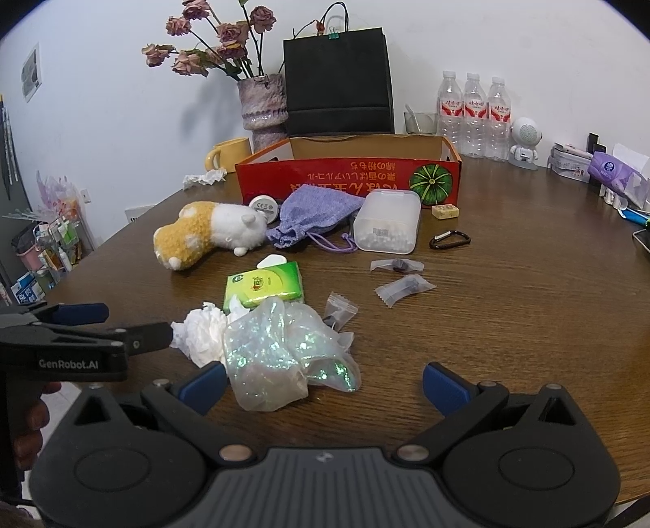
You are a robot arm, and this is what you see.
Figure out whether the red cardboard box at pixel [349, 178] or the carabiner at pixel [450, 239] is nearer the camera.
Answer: The carabiner
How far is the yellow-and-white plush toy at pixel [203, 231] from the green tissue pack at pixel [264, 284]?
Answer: 13.1 cm
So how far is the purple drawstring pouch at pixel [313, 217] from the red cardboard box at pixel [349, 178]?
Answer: 10.5 cm
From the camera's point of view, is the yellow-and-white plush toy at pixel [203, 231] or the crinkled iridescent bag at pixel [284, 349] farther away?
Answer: The yellow-and-white plush toy
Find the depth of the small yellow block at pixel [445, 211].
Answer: 35.8 cm
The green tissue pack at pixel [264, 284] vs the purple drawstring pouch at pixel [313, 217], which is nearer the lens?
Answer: The green tissue pack
